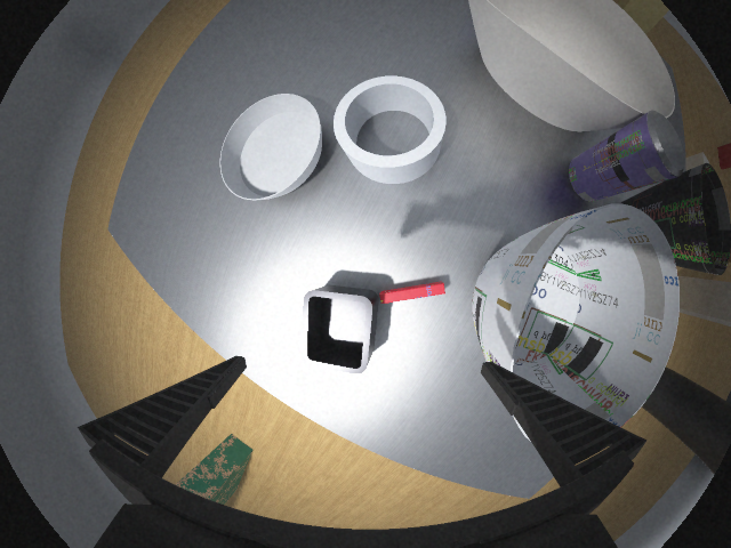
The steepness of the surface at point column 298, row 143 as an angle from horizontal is 0°.
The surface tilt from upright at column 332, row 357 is 0°.
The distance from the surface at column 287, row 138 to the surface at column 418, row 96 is 15.1 centimetres.
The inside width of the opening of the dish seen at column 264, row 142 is 12.4 centimetres.
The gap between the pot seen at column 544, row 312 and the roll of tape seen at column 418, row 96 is 9.5 centimetres.
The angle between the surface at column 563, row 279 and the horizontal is 0°.
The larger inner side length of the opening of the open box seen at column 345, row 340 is 6.1 centimetres.
